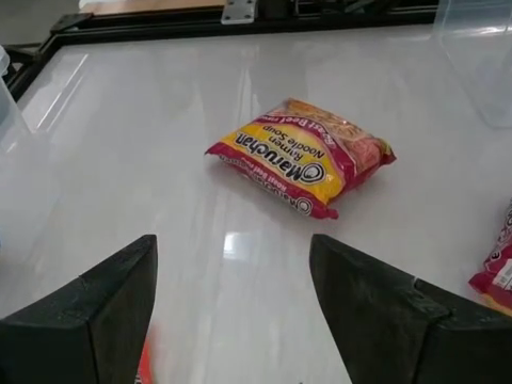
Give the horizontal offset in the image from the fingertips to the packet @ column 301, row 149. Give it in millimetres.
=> 72 to the right
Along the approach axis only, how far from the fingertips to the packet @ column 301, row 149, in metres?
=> 0.199
